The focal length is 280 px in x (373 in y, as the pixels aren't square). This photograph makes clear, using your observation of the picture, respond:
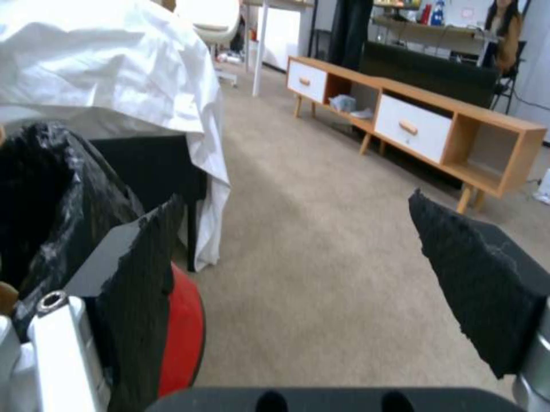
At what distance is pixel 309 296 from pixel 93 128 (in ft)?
2.120

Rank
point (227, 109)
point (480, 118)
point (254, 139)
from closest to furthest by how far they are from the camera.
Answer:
1. point (480, 118)
2. point (254, 139)
3. point (227, 109)

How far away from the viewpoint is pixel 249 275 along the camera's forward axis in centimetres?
87.7

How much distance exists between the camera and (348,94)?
2.140 m

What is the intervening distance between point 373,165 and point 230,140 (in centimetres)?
92.9

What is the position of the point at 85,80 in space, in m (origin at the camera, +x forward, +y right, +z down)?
(0.531, -0.368, -0.183)

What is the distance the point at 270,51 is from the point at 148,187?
4.006 metres

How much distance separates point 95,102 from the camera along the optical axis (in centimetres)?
54.7

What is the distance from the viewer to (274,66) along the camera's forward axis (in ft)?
14.045

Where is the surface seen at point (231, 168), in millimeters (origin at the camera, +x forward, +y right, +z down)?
(1452, -233, -151)

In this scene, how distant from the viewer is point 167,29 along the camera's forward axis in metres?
0.618

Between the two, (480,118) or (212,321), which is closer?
(212,321)

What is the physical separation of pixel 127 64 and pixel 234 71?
328.6 cm

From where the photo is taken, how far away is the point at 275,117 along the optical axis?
236.0 cm

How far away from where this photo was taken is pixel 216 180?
0.738 metres

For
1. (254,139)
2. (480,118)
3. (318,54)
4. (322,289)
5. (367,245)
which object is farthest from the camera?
(318,54)

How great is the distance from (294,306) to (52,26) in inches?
28.16

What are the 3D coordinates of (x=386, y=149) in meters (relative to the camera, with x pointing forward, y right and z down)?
(2.099, 0.836, -0.330)

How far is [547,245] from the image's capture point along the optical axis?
1.330 metres

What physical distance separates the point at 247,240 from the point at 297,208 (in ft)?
1.024

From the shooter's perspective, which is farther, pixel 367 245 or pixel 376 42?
pixel 376 42

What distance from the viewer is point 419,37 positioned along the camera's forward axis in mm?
2786

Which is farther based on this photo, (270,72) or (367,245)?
(270,72)
